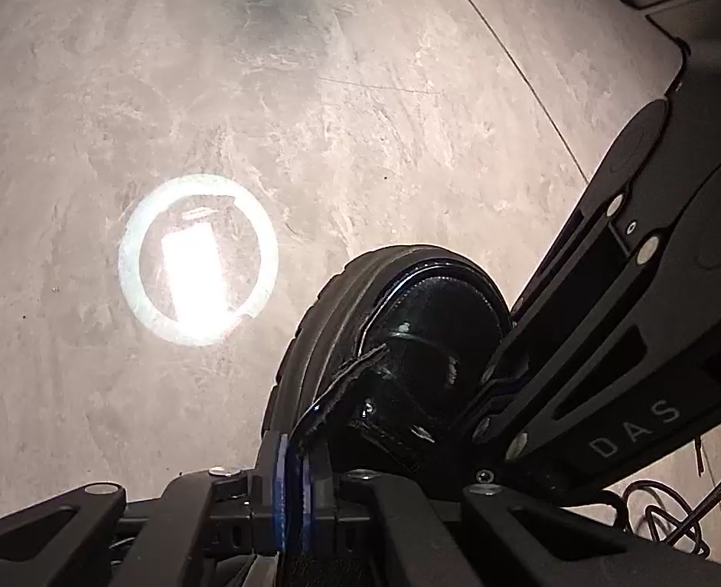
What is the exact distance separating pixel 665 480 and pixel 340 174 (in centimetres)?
28.7

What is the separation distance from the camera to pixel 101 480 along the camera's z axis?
198 mm

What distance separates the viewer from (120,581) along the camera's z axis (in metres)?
0.061

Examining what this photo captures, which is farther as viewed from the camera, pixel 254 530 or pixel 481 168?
pixel 481 168

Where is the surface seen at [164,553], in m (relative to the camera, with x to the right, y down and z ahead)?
(-0.026, 0.036, 0.070)

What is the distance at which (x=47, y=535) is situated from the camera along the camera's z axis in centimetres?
7.5

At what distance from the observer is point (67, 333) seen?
211 millimetres

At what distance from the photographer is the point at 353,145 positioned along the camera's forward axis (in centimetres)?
30.7

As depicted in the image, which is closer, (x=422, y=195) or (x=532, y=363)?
(x=532, y=363)

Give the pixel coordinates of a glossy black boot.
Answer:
(428,330)

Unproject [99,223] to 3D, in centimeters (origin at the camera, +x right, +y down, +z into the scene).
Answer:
(-11.3, -3.2, 23.2)

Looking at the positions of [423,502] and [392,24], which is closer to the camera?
[423,502]

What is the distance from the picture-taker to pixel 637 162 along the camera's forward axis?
129 millimetres

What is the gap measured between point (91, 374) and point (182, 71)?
0.165 m

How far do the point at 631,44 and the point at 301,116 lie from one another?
1.453 feet

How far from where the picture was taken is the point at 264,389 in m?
0.240

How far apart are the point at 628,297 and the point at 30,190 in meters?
0.235

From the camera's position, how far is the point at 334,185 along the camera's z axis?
292 millimetres
